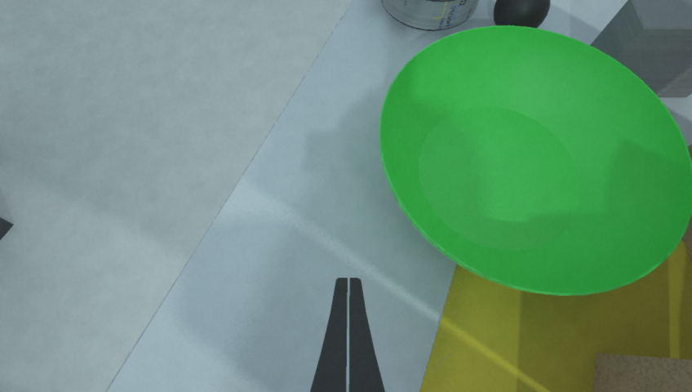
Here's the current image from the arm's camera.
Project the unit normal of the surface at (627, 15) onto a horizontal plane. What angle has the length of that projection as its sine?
90°
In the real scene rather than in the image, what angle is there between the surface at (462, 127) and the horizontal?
0°
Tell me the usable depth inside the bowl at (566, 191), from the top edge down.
44 mm
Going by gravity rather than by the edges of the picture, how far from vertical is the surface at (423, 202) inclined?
50°
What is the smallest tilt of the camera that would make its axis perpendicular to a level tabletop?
22°
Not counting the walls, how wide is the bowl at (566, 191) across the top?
168 mm
